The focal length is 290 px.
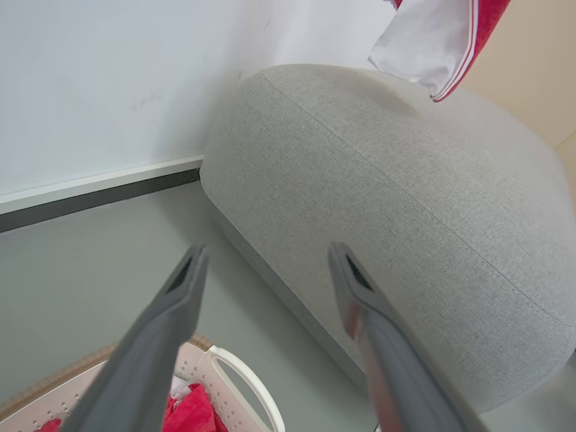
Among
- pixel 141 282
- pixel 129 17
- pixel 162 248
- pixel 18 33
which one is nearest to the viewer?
pixel 18 33

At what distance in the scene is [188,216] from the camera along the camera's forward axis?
1.990 ft

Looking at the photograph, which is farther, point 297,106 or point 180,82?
point 180,82

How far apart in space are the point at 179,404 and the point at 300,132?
1.163ft

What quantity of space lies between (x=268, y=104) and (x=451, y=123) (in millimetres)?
290

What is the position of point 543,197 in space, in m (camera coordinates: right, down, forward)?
(0.355, -0.025, 0.427)

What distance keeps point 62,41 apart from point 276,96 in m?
0.272

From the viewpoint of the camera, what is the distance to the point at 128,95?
0.436 m

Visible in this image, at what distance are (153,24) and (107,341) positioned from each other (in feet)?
1.472

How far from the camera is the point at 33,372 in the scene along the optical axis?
1.034 feet

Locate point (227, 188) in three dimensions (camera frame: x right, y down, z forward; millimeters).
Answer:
(-99, -46, 475)

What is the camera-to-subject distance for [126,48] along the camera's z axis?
388 millimetres

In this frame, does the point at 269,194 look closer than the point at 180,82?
Yes

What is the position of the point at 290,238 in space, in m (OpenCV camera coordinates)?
(0.004, 0.032, 0.417)

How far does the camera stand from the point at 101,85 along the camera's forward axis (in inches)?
15.60

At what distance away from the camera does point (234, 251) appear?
0.590 m

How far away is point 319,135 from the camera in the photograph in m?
0.381

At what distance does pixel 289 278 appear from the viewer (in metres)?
0.444

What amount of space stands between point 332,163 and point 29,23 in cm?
37.7

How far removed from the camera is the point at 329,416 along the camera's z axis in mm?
444

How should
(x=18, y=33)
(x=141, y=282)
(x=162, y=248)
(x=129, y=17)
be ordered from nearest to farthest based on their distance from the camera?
(x=18, y=33) < (x=129, y=17) < (x=141, y=282) < (x=162, y=248)

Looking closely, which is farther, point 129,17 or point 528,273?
point 129,17

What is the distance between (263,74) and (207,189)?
20.8 cm
